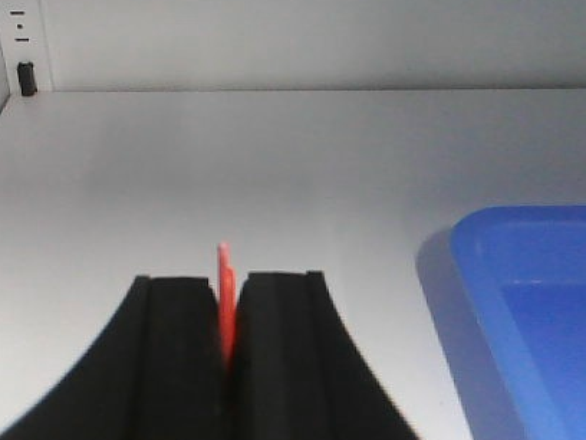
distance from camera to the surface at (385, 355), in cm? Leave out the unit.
31.5

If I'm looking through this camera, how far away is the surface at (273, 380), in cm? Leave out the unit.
8.6

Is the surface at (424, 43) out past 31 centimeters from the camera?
Yes

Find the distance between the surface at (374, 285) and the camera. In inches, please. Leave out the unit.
13.7

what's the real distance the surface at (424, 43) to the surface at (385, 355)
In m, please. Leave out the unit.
0.267

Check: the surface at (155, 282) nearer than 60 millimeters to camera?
No

